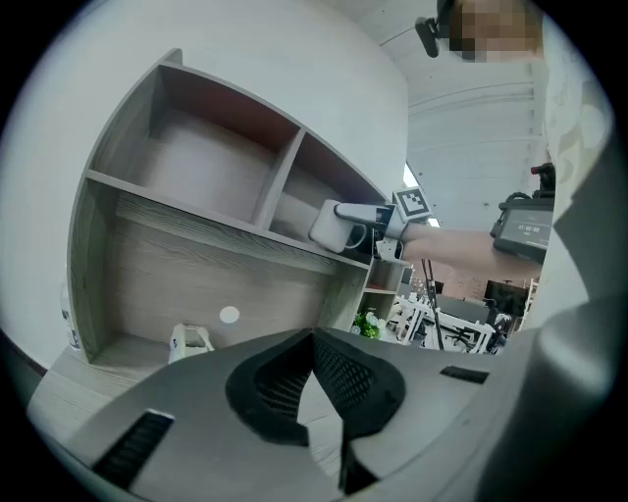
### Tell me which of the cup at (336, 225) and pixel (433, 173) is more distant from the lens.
My answer is pixel (433, 173).

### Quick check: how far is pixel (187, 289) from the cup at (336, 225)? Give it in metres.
roughly 0.366 metres

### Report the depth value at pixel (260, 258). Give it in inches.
14.1 inches.

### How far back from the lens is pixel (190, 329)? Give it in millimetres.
The depth is 258 millimetres.

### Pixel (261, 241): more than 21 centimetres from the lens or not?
yes

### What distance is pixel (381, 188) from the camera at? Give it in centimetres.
I'd say 62.6 centimetres.

